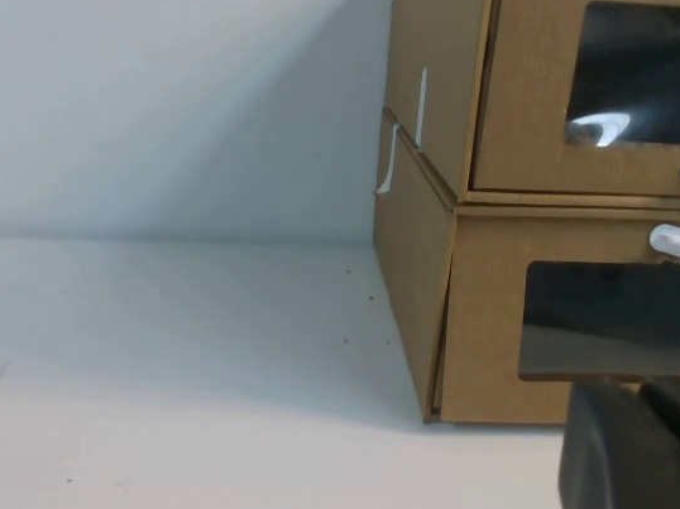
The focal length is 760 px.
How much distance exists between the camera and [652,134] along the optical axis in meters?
0.42

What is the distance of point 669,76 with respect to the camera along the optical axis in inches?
16.03

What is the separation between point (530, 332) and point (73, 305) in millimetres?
350

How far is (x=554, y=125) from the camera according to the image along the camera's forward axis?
0.41m

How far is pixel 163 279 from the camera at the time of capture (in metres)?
0.65

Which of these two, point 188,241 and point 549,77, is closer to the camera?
point 549,77

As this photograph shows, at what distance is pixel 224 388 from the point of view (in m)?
0.49

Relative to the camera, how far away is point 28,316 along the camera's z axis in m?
0.57

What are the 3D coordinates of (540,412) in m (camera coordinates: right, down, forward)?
(0.122, 0.096, 0.466)

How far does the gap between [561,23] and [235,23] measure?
1.128ft

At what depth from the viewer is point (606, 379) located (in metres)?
0.46

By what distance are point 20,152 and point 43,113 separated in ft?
0.14

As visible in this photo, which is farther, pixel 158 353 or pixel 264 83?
pixel 264 83

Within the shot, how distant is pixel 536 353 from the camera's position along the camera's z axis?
453 mm

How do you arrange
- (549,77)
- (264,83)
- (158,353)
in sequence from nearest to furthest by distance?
(549,77) → (158,353) → (264,83)

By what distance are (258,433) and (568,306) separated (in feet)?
0.64

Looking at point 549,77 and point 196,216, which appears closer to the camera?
point 549,77

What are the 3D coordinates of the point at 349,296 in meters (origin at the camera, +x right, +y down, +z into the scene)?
(0.008, 0.035, 0.635)

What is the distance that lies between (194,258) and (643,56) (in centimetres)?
42.6

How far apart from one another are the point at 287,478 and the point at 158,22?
1.371 ft

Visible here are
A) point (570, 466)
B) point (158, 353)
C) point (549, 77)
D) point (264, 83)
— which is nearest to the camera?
point (570, 466)

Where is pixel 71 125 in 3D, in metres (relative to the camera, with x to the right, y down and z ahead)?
(-0.237, -0.114, 0.682)

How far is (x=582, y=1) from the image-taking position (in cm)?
38.8
